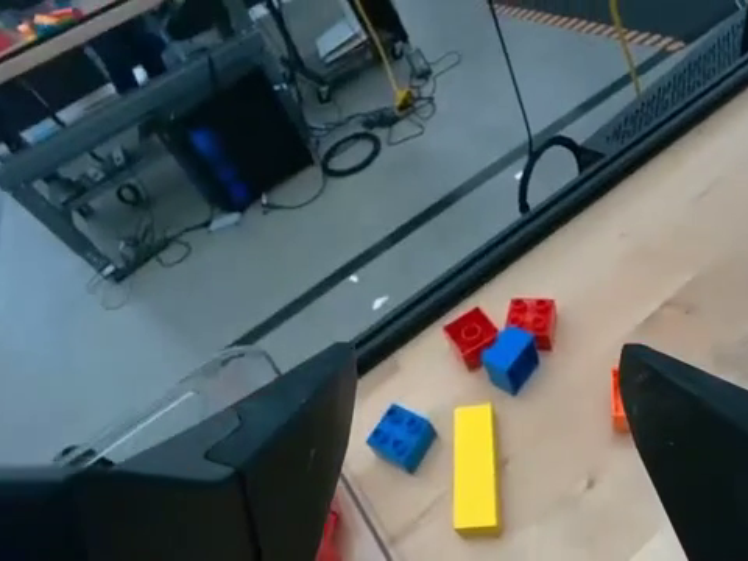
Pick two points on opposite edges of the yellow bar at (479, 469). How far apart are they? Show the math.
Physical size ≈ 2.7 cm
Opposite edges: (454, 469), (499, 469)
Apparent size = 499 - 454 = 45 px
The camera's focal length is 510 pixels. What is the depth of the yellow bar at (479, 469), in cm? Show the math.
Depth = focal length * physical size / apparent size = 510 * 2.7 / 45 = 30.6 cm
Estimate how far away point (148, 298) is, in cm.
205.7
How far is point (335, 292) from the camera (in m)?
1.757
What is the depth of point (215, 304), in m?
1.905
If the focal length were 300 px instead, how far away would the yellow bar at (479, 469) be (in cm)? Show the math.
Depth = focal length * physical size / apparent size = 300 * 2.7 / 45 = 18.0 cm
